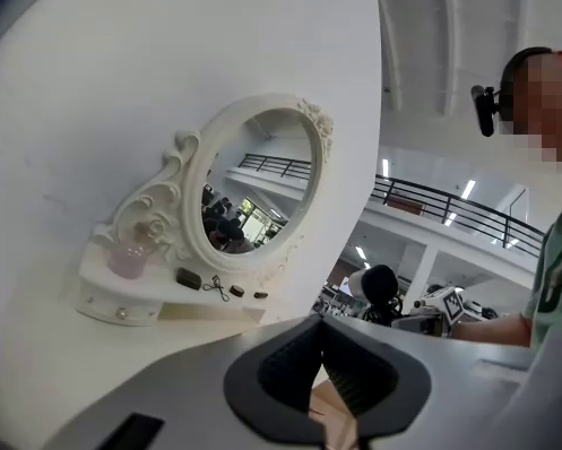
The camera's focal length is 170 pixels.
Judging from the image, how far is pixel (x=405, y=230) from the hair dryer at (x=379, y=283)? I need it in feet. Number only.
Answer:
10.3
Judging from the image, how far is pixel (x=449, y=199) from pixel (x=378, y=181)? I need it in feet. Number only.
Answer:
5.4
Judging from the image, how far is pixel (x=450, y=105) from pixel (x=417, y=188)? I need it in feet. Number only.
Answer:
8.7
Judging from the image, how far is pixel (x=364, y=259) from pixel (x=305, y=178)? I need it in feet. Number only.
Answer:
16.7
What's the distance from my viewpoint to the hair dryer at (x=379, y=283)? I need it in feet. Number only.
Answer:
0.8
